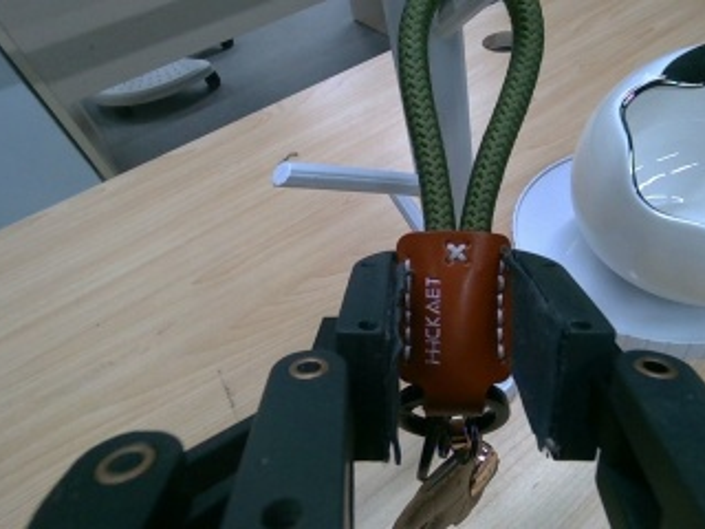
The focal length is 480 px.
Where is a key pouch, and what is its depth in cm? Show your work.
Position in the image: (454, 325)
Edges: (452, 233), (457, 414)
Size in pixels = √((457 − 452)² + (414 − 233)²) = 181 px
Real size ≈ 3.4 cm
Distance from the camera = focal length × real size / size in pixels = 480 × 3.4 / 181 = 9.0 cm
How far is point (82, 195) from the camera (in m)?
0.42
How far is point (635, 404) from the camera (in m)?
0.06
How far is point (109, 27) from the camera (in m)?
1.22
